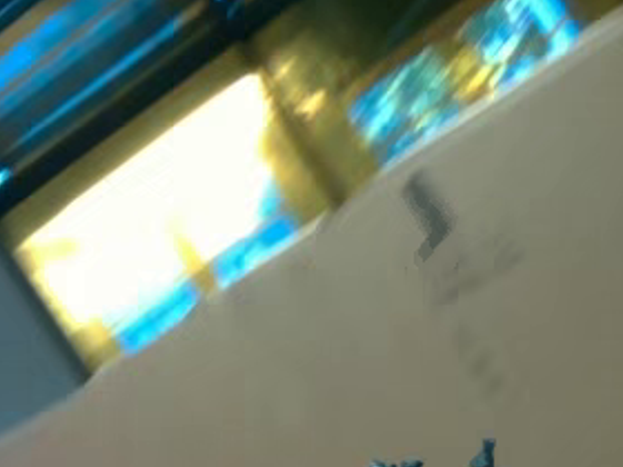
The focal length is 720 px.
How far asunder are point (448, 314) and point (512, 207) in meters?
0.127

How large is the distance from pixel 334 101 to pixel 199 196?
26.14 inches

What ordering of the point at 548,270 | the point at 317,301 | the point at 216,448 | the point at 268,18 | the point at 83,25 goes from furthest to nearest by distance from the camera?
the point at 83,25 > the point at 268,18 > the point at 216,448 > the point at 317,301 > the point at 548,270

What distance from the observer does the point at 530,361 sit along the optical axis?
2.281 ft

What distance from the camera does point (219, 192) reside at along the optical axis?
9.694 ft

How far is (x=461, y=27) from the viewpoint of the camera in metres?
2.592

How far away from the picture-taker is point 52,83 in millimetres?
3086

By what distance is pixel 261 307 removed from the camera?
78.6cm

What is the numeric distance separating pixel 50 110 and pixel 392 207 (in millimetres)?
2658

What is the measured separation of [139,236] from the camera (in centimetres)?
307.2

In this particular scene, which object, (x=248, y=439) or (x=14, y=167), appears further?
(x=14, y=167)

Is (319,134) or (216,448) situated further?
(319,134)

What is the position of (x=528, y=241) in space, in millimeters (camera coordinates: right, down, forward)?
(212, 7, 681)

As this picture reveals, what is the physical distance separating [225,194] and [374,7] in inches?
36.32

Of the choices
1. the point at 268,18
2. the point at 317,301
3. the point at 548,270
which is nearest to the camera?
the point at 548,270

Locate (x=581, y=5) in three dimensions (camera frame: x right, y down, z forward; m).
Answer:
(0.954, -0.813, 2.434)

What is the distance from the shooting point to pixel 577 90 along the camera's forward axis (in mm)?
648

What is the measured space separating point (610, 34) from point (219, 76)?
93.86 inches

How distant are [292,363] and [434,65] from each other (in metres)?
2.067

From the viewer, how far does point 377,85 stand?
8.925 ft

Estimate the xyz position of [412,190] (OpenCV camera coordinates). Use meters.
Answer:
(0.102, -0.043, 0.715)

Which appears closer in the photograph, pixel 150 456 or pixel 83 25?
pixel 150 456

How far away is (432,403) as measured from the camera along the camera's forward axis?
2.407ft
